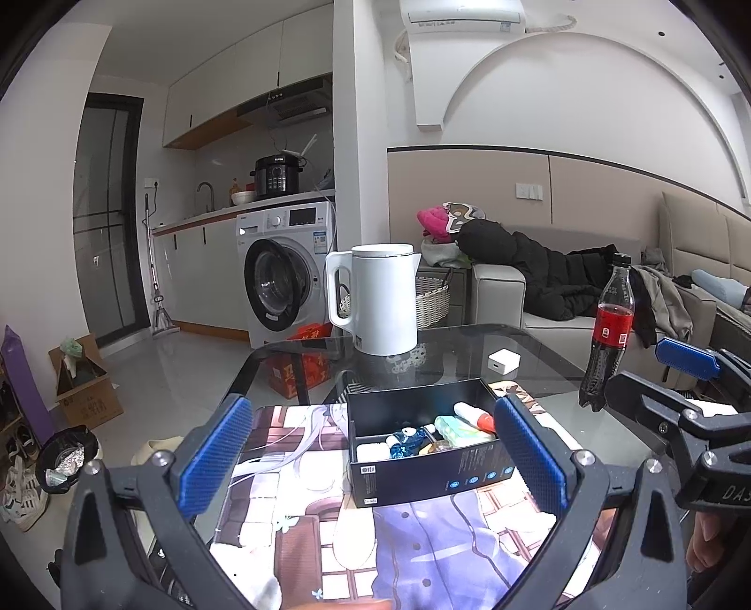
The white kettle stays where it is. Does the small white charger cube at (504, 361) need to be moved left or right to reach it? left
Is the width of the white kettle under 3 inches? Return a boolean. false
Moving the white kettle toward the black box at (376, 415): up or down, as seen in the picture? down
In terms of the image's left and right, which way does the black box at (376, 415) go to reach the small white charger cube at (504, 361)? right
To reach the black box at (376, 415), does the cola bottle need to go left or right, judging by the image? left
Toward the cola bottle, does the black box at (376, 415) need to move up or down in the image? up
